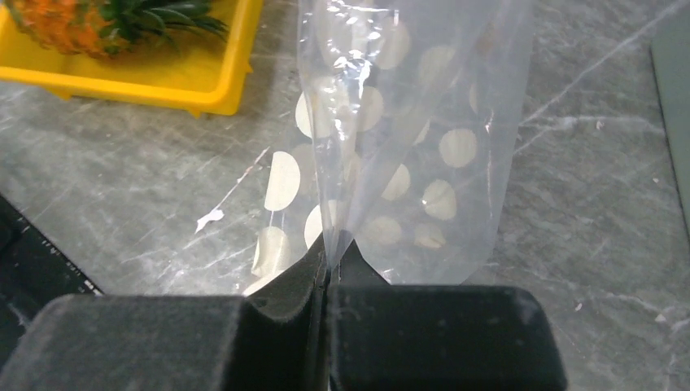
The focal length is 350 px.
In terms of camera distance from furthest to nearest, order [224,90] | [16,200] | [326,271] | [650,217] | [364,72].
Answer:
1. [16,200]
2. [650,217]
3. [224,90]
4. [364,72]
5. [326,271]

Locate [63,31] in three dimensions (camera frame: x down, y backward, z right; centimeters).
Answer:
(-15.1, -32.6, -26.8)

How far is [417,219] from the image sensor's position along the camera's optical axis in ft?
0.681

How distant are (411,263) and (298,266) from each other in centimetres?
12.1

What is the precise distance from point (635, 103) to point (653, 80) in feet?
0.113

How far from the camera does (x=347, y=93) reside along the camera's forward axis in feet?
0.545

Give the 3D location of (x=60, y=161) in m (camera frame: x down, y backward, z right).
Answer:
(-0.035, -0.378, -0.315)

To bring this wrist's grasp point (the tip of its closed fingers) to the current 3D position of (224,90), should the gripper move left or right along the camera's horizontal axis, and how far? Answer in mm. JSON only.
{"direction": "left", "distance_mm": 109}

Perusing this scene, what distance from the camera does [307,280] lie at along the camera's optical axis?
89 millimetres

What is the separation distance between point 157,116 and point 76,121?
9.2 centimetres

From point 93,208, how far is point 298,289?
0.382m

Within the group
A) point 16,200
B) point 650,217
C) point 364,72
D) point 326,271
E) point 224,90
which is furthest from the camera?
point 16,200

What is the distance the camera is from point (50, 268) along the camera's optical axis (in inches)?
13.91

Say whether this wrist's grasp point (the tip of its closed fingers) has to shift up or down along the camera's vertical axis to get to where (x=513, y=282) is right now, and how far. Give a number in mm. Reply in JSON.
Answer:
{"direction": "down", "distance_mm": 66}

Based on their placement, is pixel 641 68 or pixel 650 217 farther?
pixel 641 68

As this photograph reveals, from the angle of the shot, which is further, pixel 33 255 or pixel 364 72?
pixel 33 255

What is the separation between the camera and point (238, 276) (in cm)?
34.7

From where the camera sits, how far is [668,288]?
13.08 inches

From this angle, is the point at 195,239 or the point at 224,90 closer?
the point at 224,90

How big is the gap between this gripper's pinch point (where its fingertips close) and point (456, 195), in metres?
0.105

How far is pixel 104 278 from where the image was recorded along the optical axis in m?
0.351

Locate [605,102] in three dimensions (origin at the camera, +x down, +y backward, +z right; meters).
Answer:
(-0.097, -0.371, 0.270)

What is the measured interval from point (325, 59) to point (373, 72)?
2.4 centimetres

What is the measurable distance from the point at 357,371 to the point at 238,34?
0.359 meters

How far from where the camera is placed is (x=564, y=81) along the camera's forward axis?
377 millimetres

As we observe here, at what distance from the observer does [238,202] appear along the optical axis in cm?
36.2

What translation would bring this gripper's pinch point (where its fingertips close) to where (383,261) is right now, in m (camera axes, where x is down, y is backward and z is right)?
(0.020, -0.051, 0.024)
